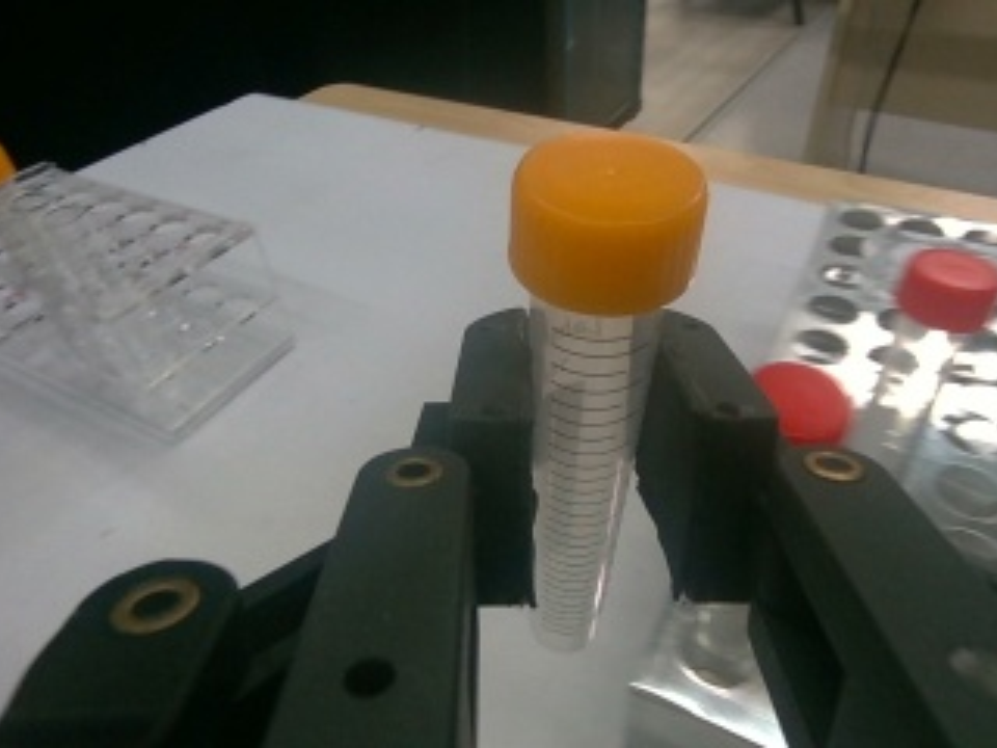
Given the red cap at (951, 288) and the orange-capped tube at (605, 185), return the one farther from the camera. The red cap is further away.
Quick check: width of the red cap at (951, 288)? Around 2.0 cm, I'd say.
